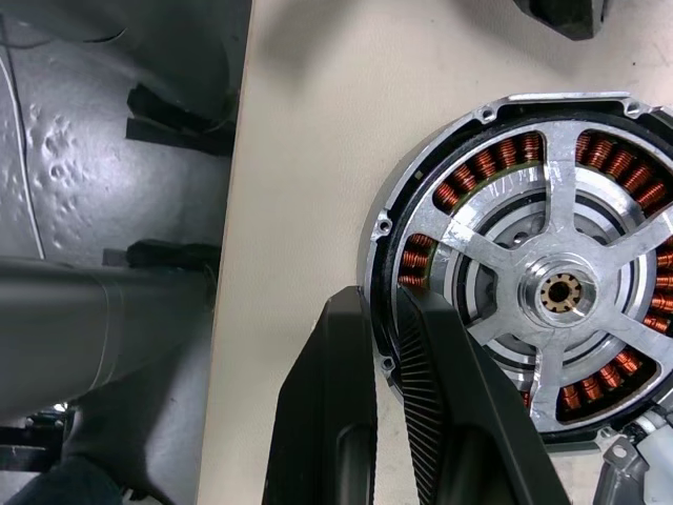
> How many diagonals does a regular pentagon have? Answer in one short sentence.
A regular pentagon has five diagonals.
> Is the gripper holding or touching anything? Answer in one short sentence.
The gripper's jaws are at the edge of the round motor-like device and seem to be gripping or touching its rim.
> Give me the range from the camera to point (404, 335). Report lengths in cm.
9.3
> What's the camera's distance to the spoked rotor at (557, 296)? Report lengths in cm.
9.8
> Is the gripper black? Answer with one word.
Yes
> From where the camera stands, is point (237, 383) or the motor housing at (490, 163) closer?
motor housing at (490, 163)
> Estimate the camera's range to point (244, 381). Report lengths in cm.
12.8
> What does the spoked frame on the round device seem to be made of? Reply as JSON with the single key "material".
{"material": "metal"}
